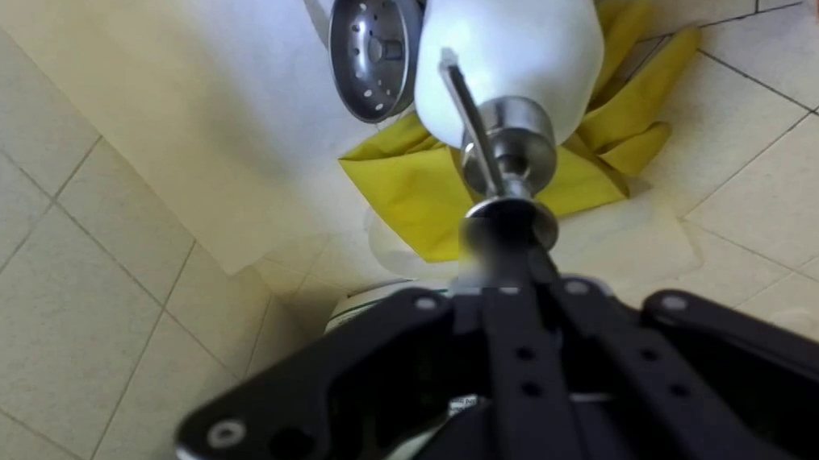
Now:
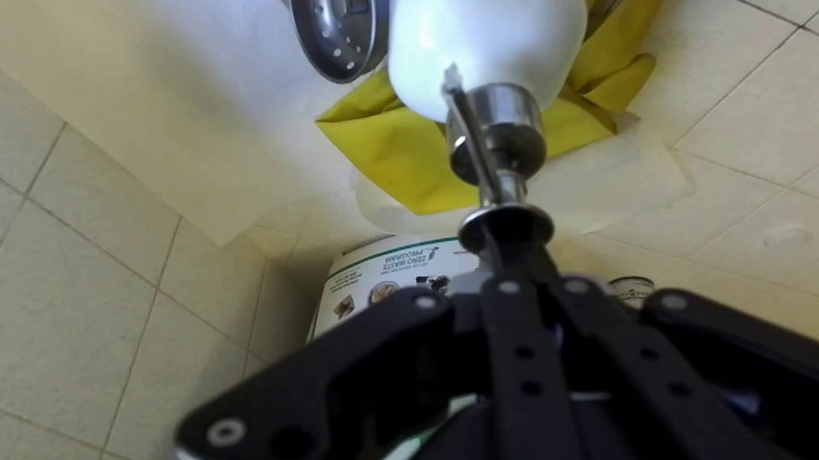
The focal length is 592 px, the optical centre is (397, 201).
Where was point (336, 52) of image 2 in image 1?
[366, 93]
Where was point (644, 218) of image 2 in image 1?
[651, 289]
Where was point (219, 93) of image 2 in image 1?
[249, 123]
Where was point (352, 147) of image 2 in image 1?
[370, 187]
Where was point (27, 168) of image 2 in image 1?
[59, 174]
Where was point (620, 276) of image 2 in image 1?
hidden
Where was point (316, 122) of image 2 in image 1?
[339, 159]
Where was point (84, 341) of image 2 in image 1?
[86, 350]
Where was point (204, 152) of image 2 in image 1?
[227, 179]
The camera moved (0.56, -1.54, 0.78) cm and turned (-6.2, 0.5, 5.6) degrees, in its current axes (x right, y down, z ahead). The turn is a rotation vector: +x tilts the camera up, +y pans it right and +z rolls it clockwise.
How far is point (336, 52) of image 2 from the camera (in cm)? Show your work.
In image 1: (366, 93)
Lens distortion: small
With the camera's turn undone = (366, 93) rotated by (6.2, -0.5, -5.6) degrees = (346, 29)
Disparity in y = 29 − 52 = -23 px
Pixels from centre = 29 − 201 = -172 px
Depth = (focal length × move down − pixels from centre × move ahead) / disparity = (592 × (-1.54) − (-172) × 0.78) / (-23) = (-911.68 − (-134.16)) / (-23) = -777.52 / (-23) = 33.8 cm
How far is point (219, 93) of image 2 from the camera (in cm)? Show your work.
In image 1: (249, 123)
Lens distortion: small
With the camera's turn undone = (249, 123) rotated by (6.2, -0.5, -5.6) degrees = (230, 72)
Disparity in y = 72 − 93 = -21 px
Pixels from centre = 72 − 201 = -129 px
Depth = (focal length × move down − pixels from centre × move ahead) / disparity = (592 × (-1.54) − (-129) × 0.78) / (-21) = (-911.68 − (-100.62)) / (-21) = -811.06 / (-21) = 38.6 cm
